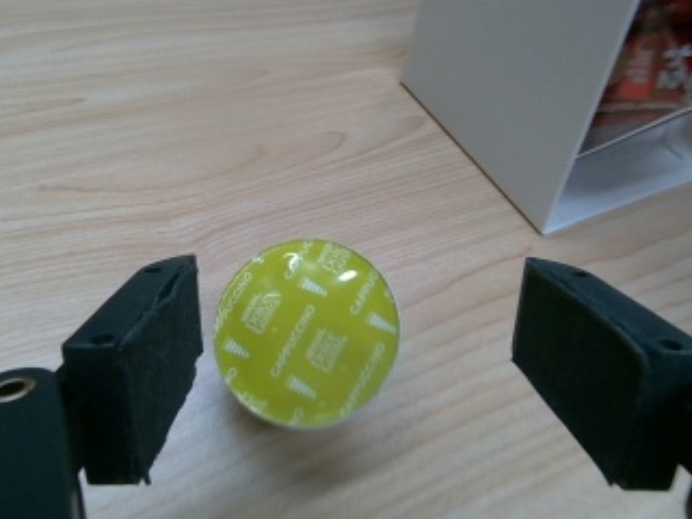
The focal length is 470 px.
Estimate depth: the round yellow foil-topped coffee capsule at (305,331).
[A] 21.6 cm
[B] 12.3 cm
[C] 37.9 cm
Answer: [B]
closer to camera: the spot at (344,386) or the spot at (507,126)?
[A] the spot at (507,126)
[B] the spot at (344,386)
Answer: [B]
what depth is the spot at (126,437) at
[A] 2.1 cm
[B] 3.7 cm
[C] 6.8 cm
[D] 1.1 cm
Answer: [C]
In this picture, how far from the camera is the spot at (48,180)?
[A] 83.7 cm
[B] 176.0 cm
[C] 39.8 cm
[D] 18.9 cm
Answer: [D]
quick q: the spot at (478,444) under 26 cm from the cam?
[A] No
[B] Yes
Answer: [B]
